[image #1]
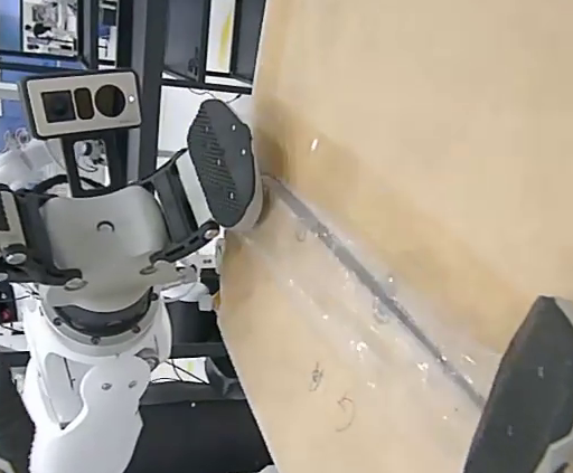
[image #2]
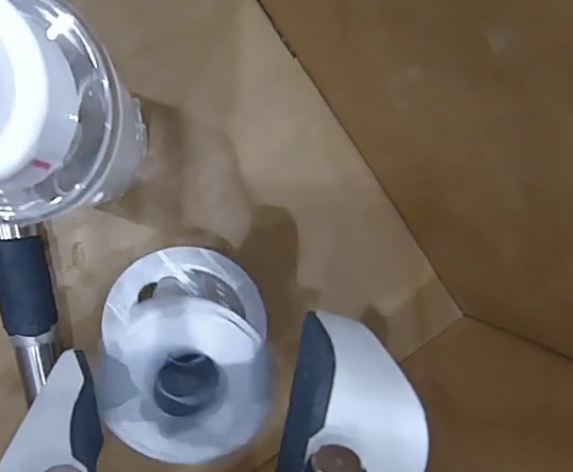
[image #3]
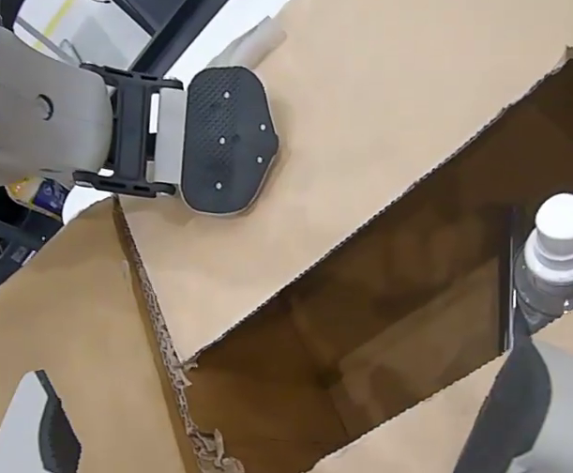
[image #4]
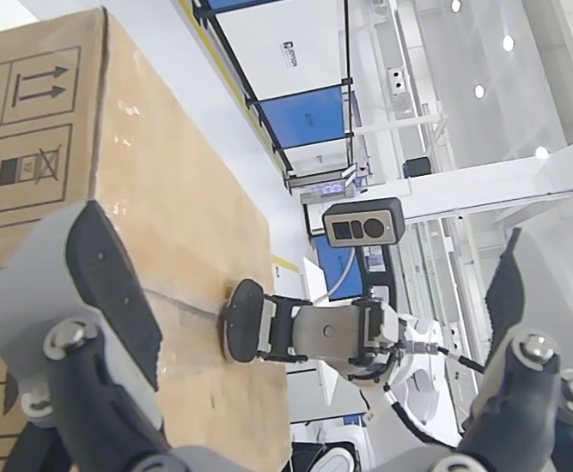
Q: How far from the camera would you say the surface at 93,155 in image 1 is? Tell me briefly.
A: 14 inches, roughly.
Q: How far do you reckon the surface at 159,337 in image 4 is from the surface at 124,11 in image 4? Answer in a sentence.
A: The distance is about 82 inches.
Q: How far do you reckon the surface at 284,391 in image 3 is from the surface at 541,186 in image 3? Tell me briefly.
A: About 8 inches apart.
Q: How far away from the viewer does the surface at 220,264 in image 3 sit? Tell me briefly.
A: Looks like 8 inches.
